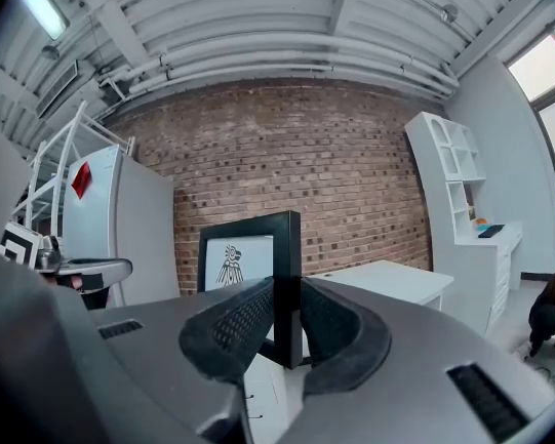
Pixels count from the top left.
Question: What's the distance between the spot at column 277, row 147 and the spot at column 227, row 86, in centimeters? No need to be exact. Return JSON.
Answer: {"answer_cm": 85}

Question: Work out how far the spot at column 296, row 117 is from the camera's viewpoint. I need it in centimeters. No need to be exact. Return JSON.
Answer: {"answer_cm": 110}

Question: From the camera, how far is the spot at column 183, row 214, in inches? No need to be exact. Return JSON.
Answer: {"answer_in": 42}

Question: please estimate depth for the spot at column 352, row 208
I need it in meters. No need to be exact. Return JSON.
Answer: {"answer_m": 1.08}

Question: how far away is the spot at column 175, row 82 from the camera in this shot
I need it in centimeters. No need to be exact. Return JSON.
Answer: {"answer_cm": 94}

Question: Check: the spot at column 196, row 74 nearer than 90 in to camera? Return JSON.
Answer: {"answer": true}

